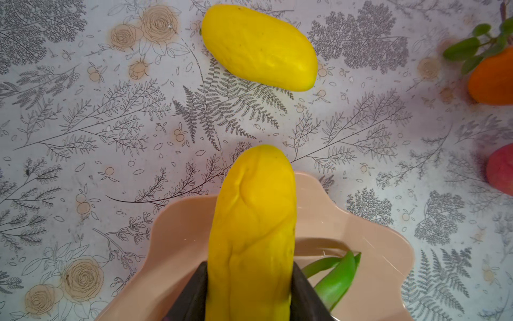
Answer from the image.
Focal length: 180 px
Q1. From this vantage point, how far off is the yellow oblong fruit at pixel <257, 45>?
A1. 15.8 cm

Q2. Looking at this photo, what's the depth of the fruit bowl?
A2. 15.3 cm

